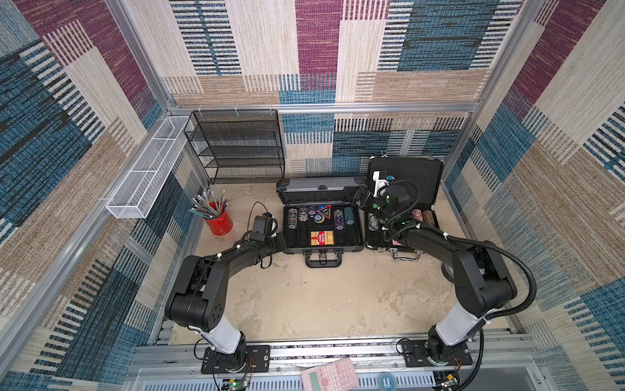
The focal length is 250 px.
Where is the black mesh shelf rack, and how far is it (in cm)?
(234, 146), 112.1 cm
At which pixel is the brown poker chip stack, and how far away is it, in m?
(429, 222), 1.013 m
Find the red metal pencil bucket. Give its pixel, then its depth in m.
(222, 224), 0.979 m
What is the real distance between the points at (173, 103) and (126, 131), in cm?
25.6
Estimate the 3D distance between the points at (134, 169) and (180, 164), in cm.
32.9
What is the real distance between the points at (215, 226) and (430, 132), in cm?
98.9
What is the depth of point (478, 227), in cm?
100.8
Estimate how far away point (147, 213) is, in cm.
67.7
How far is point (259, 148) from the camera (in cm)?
113.0
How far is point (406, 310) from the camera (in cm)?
83.6
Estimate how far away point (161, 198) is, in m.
0.91
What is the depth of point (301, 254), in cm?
94.1
